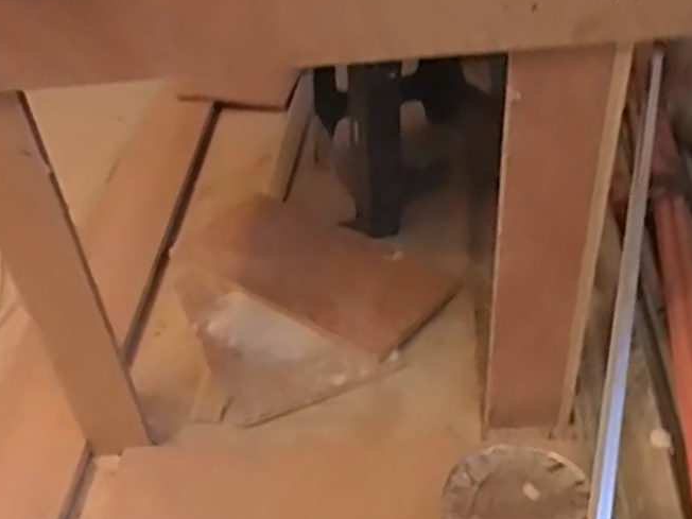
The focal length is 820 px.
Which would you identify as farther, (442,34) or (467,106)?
(467,106)

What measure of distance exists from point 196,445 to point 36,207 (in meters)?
0.434

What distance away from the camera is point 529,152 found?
0.925m

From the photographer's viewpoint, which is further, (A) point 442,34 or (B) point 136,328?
(B) point 136,328

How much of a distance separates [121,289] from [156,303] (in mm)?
126

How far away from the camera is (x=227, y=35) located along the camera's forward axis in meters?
0.870

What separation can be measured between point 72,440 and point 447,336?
61.5cm

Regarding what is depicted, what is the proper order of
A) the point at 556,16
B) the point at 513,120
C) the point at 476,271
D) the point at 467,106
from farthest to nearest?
1. the point at 467,106
2. the point at 476,271
3. the point at 513,120
4. the point at 556,16

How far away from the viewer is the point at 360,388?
1.303 m

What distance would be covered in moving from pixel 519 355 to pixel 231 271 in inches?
28.00

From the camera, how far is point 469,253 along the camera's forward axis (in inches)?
63.90

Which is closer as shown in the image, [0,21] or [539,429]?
[0,21]

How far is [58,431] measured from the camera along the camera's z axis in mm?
1164

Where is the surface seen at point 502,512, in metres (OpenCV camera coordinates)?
(0.172, 0.278, 0.894)

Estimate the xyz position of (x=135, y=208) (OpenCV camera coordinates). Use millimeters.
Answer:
(-456, -109, 1784)

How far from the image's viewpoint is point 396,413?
4.195 ft

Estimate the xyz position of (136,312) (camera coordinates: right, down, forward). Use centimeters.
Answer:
(-39.2, 10.0, 152.8)

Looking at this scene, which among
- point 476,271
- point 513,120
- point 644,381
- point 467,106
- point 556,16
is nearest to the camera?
point 556,16

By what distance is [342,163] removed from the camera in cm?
177.7

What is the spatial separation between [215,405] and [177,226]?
606 mm

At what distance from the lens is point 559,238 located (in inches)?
39.01

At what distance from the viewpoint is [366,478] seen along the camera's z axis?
3.473ft

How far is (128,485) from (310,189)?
847 mm
